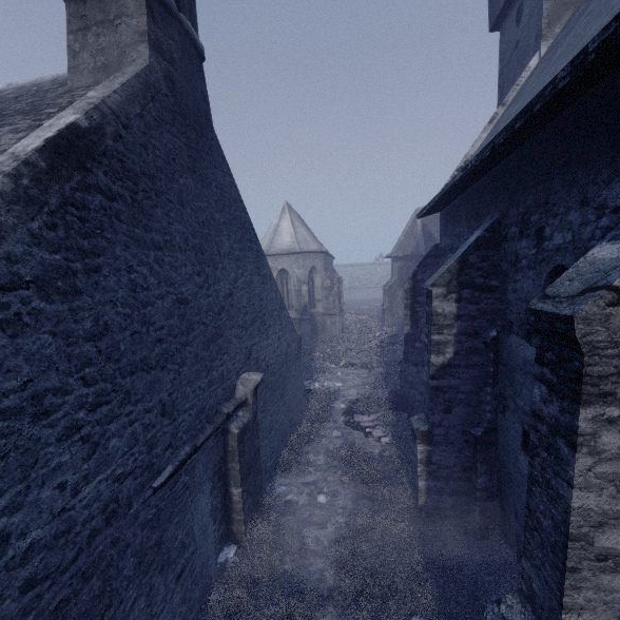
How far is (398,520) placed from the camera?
6835 millimetres

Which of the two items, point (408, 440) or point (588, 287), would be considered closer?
point (588, 287)

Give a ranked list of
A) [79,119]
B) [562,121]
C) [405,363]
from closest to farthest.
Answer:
[79,119], [562,121], [405,363]

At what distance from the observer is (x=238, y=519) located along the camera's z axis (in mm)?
6542

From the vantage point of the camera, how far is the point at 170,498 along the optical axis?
4470 mm

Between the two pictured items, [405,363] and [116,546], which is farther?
[405,363]

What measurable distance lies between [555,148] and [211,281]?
5507mm

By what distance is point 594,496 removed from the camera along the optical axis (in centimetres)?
231

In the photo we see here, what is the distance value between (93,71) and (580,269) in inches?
257

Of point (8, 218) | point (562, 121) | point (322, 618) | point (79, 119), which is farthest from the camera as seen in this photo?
point (322, 618)

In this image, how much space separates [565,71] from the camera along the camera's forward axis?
3294 mm

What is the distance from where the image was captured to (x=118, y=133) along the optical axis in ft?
12.6

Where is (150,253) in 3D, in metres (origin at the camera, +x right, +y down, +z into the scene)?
(-2.06, -0.72, 4.33)

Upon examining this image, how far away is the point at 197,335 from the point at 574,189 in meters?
5.52

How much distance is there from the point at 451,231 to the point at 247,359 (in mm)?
6523

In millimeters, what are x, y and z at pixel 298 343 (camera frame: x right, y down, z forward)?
(-423, 1253, 12432)

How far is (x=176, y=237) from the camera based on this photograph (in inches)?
199

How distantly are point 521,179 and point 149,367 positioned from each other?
6.06m

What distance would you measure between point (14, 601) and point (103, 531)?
0.91 meters

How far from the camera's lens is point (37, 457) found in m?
2.57

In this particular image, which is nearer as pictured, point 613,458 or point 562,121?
point 613,458

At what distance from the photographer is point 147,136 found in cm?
443

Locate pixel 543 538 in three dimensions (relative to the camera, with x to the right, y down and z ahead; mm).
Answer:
(1871, 1837, 2679)
